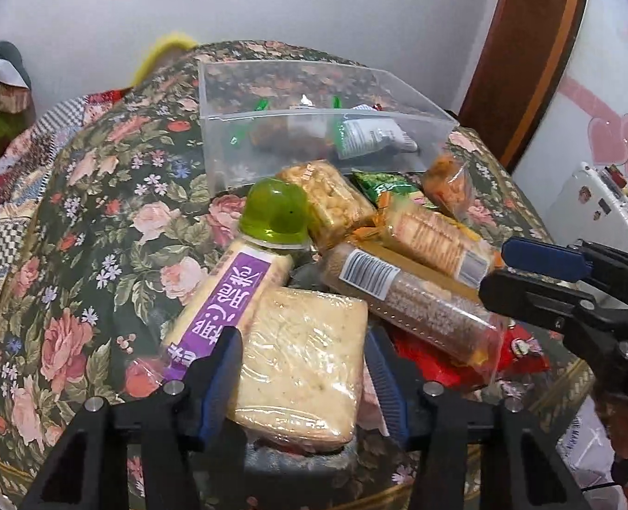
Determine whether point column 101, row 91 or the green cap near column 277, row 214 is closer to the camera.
the green cap near column 277, row 214
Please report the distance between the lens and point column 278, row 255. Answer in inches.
7.1in
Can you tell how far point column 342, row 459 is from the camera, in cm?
11.7cm
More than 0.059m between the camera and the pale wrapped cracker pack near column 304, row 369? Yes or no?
yes
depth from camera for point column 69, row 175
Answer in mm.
256mm
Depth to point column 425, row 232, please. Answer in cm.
17.2cm
